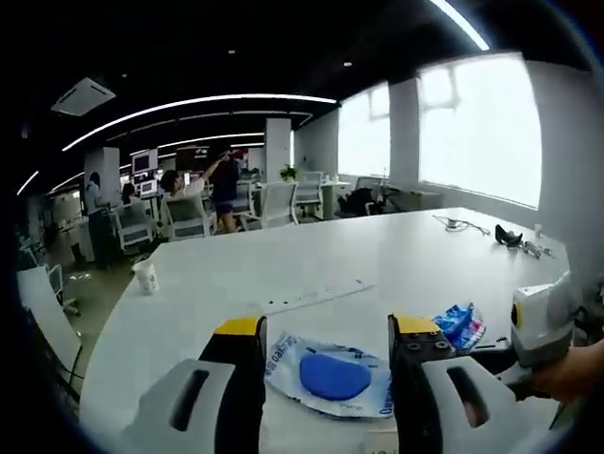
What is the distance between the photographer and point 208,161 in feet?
9.211

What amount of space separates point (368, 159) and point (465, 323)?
3.666 m

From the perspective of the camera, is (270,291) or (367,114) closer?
(270,291)

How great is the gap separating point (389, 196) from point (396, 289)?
2.526 m

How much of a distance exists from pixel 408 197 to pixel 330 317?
234.0 centimetres

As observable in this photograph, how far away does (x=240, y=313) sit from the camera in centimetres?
39.5

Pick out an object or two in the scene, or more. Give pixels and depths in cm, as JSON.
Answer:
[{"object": "smaller blue-and-pink packet", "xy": [460, 324], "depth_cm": 25.5}, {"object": "white worktop", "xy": [312, 259], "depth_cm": 64.3}]

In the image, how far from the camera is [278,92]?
11.714ft

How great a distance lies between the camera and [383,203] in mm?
2729

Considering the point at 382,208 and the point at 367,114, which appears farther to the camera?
the point at 367,114

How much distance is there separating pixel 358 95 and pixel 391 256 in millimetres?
4009

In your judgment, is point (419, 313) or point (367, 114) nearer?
point (419, 313)

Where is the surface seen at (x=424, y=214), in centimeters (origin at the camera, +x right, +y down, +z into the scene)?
(83.5, -9.3, 119.9)

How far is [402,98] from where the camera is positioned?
2377 millimetres

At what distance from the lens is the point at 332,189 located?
3193 millimetres

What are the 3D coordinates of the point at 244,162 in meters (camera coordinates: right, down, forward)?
(-1.635, -1.790, 5.290)

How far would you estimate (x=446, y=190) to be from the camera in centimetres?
201.9

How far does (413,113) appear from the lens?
7.408 feet
